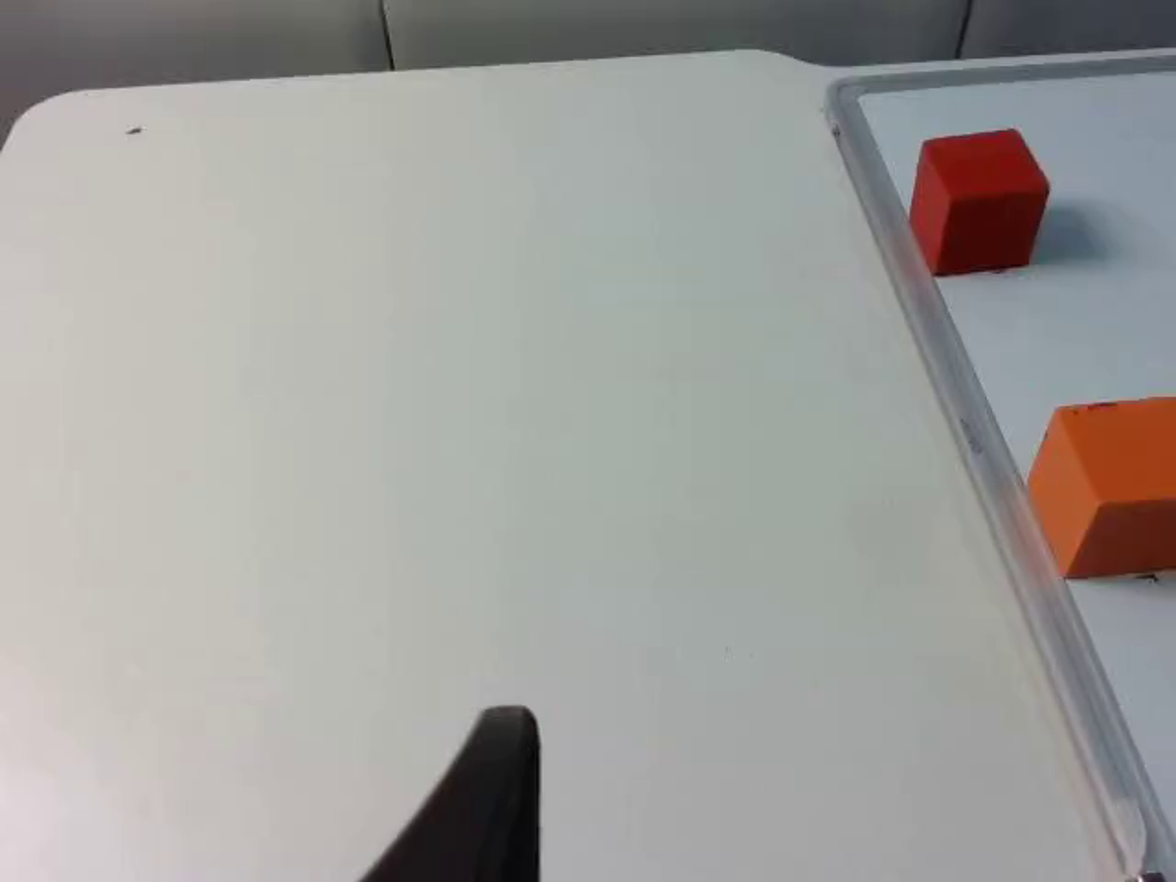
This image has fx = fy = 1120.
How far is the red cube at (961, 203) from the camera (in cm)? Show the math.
Real size ≈ 7.0 cm
Edge pixels: (911, 210), (1047, 193)
Size in pixels = √((1047 − 911)² + (210 − 193)²) = 137 px
Distance = focal length × real size / size in pixels = 1120 × 7.0 / 137 = 57.2 cm
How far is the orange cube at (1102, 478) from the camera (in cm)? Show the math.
Real size ≈ 6.8 cm
Edge pixels: (1102, 403), (1102, 574)
Size in pixels = 574 − 403 = 171 px
Distance = focal length × real size / size in pixels = 1120 × 6.8 / 171 = 44.5 cm
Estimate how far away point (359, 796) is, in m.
0.415
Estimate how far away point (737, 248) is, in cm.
61.3
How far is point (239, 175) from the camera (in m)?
0.668
